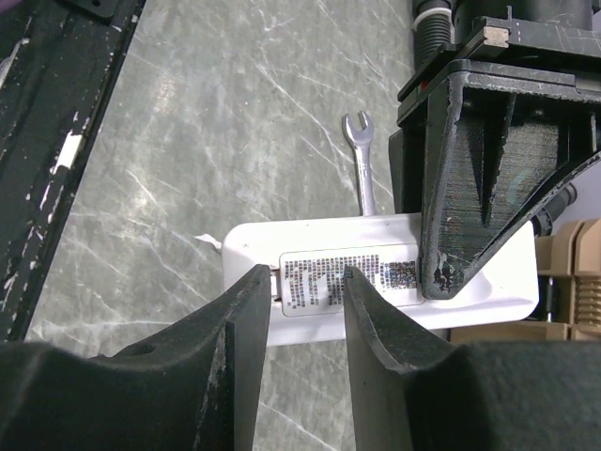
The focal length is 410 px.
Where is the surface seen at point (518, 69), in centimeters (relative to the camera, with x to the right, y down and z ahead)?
(7.8, -5.6, 14.1)

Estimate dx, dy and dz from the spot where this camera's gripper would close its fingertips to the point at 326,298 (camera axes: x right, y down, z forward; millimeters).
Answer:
(8, 10, 5)

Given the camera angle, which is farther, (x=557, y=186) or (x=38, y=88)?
(x=38, y=88)

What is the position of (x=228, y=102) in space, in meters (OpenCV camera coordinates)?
(-0.072, -0.124, 0.416)

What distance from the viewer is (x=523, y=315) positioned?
16.7 centimetres

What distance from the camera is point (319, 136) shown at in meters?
0.472

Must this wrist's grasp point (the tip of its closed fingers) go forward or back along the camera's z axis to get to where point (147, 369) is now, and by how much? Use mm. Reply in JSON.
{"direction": "back", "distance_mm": 101}

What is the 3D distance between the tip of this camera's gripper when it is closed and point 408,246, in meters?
0.042

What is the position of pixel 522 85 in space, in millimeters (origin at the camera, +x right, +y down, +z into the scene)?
(79, -50, 140)

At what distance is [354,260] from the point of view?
15.5cm

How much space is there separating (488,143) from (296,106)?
0.333 meters

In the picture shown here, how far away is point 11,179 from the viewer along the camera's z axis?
0.316 metres

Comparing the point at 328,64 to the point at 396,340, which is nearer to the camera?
the point at 396,340

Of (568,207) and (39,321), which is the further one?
(568,207)

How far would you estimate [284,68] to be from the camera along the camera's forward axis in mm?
455

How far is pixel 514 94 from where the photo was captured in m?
0.141

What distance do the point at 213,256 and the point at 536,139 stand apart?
30.0 centimetres

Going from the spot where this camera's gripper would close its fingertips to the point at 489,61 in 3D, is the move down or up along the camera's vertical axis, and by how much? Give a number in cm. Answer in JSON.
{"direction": "up", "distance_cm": 7.8}

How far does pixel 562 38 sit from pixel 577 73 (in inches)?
0.73

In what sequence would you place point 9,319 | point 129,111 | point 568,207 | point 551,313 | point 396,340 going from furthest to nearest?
point 568,207, point 551,313, point 129,111, point 9,319, point 396,340

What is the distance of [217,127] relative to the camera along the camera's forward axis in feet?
1.338

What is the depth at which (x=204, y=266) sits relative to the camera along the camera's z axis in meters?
0.386

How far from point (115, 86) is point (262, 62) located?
0.154 m

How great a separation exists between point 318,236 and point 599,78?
0.421 ft

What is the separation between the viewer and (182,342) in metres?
0.081

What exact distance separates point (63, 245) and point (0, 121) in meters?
0.103

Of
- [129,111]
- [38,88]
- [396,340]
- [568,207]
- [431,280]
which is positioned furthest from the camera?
[568,207]
